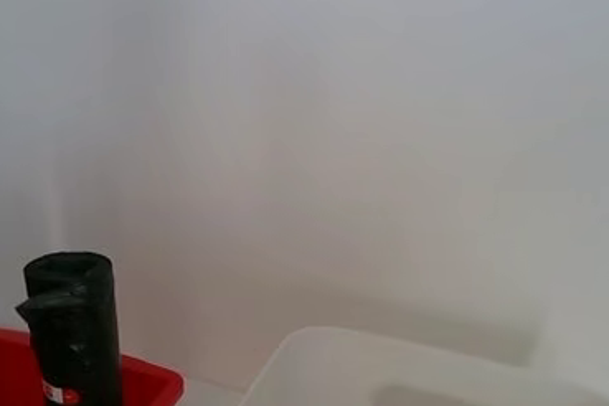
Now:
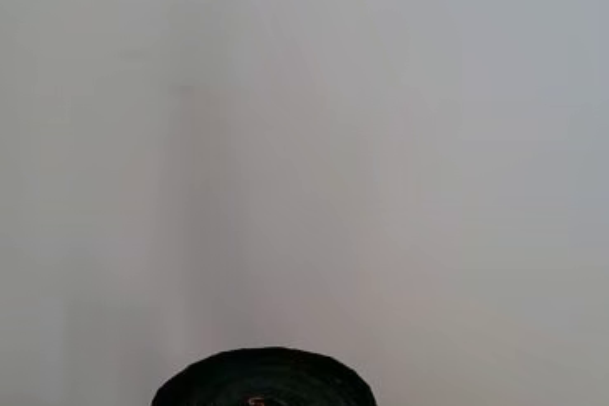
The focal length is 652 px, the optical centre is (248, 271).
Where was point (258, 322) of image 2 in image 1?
[84, 147]
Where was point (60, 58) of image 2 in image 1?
out of view
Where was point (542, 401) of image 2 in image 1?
[334, 213]
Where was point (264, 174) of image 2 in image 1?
out of view
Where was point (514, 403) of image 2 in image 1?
[311, 215]
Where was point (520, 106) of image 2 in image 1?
out of view
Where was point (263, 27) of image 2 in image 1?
out of view
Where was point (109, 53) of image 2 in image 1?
out of view
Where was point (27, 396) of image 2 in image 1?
out of view
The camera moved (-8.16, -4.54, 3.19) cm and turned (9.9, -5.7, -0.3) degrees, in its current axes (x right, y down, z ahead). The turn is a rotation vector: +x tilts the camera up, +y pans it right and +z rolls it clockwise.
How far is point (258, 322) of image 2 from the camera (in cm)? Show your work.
Match in image 1: (84, 147)
Lens distortion: small
Without the rotation = (84, 147) rotated by (-9.9, 5.7, 0.3) degrees = (154, 262)
Disparity in x = 154 - 258 = -104 px
Pixels from centre = 154 - 248 = -94 px
Depth = (focal length · move right - pixels from centre · move ahead) / disparity = (652 · (-8.16) - (-94) · 3.19) / (-104) = (-5320.32 - (-299.86)) / (-104) = -5020.46 / (-104) = 48.3 cm
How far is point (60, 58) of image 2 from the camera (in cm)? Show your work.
Match in image 1: out of view, so can't triangulate
Depth by eye ≈ 50.1 cm
